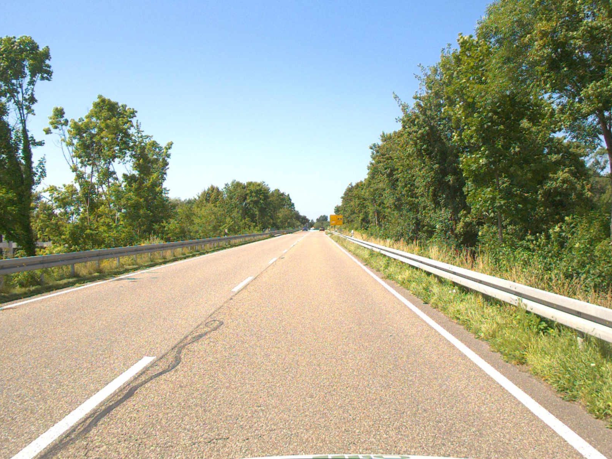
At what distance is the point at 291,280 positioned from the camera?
58.9 ft

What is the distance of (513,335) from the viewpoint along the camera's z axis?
24.8 feet

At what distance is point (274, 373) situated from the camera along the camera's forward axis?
21.5 feet

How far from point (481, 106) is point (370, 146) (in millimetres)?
47592

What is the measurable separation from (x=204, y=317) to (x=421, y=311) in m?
3.92

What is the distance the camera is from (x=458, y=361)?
7.12m

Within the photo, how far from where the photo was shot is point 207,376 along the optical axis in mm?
6508

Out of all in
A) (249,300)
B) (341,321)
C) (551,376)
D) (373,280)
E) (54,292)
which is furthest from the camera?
(373,280)

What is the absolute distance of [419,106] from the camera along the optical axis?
97.2 feet

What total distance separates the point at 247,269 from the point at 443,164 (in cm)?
1293

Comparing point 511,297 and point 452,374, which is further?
point 511,297

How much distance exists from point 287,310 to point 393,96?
21.3 m

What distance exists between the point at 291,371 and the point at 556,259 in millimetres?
9812

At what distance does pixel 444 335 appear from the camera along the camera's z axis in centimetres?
885

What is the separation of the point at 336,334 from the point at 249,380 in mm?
2932

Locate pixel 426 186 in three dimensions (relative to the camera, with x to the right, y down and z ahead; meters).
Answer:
(6.34, -2.18, 32.30)

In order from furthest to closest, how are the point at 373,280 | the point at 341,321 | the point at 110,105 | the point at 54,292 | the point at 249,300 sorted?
the point at 110,105, the point at 373,280, the point at 54,292, the point at 249,300, the point at 341,321

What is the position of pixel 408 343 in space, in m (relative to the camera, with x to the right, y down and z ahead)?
(1.39, 1.47, 8.31)

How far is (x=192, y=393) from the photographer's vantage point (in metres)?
5.83

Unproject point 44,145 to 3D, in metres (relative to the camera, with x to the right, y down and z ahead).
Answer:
(-14.34, -4.40, 34.45)

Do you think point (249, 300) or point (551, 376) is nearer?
point (551, 376)

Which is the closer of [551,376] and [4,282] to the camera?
[551,376]

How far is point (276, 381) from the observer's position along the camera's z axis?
6282 millimetres
